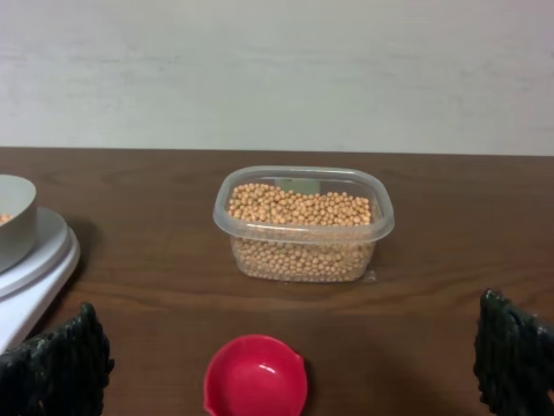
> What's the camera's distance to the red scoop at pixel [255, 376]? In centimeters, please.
25.6 centimeters
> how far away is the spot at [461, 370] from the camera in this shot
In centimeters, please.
27.7 centimeters
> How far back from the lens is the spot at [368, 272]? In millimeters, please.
371 millimeters
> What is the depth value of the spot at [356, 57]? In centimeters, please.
55.0 centimeters
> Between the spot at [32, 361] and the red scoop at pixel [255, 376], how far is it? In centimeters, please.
20.4 centimeters
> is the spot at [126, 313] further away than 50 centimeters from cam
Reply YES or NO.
NO
